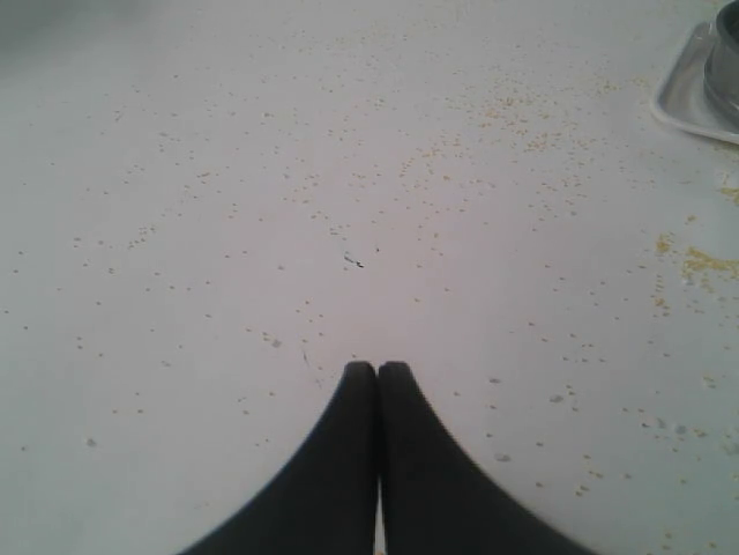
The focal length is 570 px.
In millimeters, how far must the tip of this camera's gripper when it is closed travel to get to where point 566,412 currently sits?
170

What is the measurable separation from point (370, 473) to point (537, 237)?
0.281 metres

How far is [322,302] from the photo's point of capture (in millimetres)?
310

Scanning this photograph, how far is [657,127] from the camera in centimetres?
41.4

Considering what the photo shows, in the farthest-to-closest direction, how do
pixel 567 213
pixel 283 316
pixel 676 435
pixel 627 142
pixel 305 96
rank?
pixel 305 96 > pixel 627 142 > pixel 567 213 > pixel 283 316 > pixel 676 435

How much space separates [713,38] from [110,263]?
0.509 m

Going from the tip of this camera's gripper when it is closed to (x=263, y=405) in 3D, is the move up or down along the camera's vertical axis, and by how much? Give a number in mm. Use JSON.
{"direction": "down", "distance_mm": 40}

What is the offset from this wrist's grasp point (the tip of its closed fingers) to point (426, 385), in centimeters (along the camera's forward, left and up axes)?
(15.2, -2.6, -3.2)

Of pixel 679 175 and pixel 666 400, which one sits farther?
pixel 679 175

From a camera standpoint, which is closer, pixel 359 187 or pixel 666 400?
pixel 666 400

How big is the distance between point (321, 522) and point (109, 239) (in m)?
0.330

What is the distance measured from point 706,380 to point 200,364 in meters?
0.242

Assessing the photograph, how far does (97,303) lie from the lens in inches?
12.48

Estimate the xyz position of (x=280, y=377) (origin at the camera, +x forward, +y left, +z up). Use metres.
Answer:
(0.278, 0.043, -0.061)

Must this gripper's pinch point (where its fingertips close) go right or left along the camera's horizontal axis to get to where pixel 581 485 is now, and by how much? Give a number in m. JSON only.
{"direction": "right", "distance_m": 0.086}

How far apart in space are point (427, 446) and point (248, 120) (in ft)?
1.304

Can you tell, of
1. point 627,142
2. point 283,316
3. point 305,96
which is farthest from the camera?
point 305,96

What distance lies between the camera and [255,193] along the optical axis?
14.98 inches

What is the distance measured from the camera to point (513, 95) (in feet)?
1.490

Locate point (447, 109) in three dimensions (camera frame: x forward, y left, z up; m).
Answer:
(0.445, -0.062, 0.111)

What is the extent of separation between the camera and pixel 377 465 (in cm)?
9.1

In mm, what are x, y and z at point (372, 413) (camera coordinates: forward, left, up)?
(93, -1, -26)

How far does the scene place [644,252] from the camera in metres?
0.327

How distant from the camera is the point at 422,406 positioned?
3.73 inches

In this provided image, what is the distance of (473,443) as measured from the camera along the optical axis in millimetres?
250

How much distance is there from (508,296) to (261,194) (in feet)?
0.574

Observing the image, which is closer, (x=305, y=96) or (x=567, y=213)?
(x=567, y=213)
